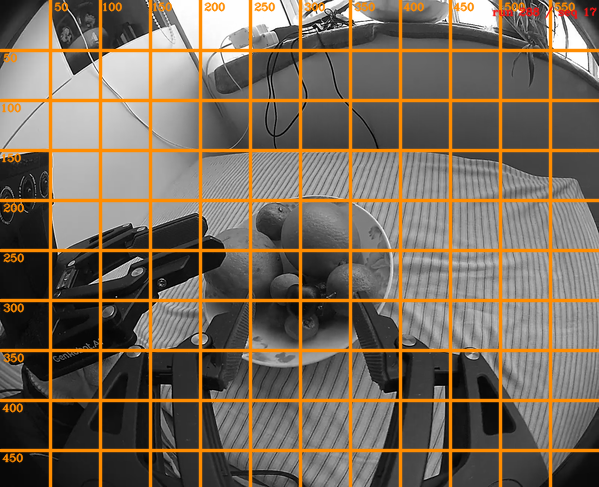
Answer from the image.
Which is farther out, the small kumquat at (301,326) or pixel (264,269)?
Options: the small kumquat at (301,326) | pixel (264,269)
pixel (264,269)
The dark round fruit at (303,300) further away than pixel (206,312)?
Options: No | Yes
No
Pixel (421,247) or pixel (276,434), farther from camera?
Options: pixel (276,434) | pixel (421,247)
pixel (421,247)
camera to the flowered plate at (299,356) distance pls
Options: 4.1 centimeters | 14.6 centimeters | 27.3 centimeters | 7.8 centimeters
14.6 centimeters
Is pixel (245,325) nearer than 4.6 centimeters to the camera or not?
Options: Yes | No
No
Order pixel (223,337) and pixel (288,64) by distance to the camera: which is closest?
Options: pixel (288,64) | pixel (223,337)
pixel (223,337)
